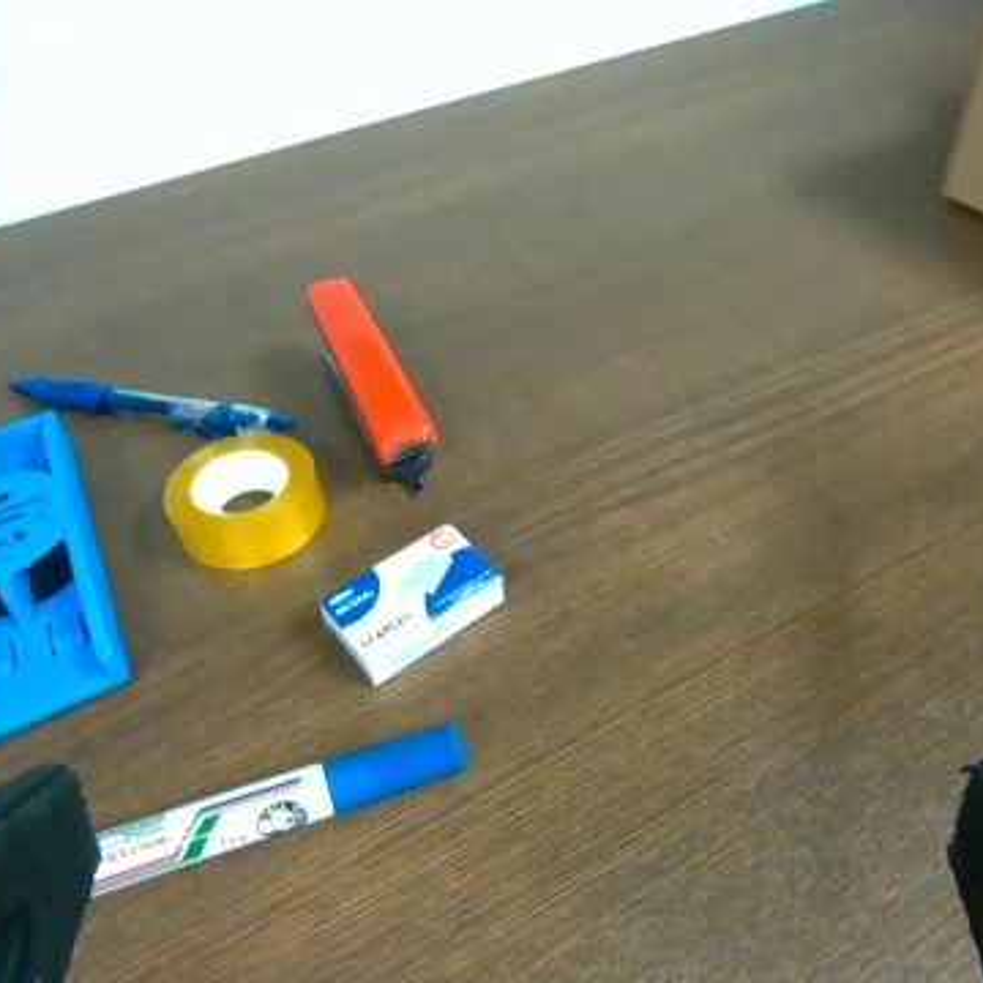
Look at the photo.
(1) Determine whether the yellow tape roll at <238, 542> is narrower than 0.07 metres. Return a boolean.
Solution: True
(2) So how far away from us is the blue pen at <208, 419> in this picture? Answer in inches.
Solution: 14.4 inches
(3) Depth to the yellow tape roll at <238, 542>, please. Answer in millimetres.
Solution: 309 millimetres
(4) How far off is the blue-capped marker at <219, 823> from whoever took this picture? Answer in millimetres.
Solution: 231 millimetres
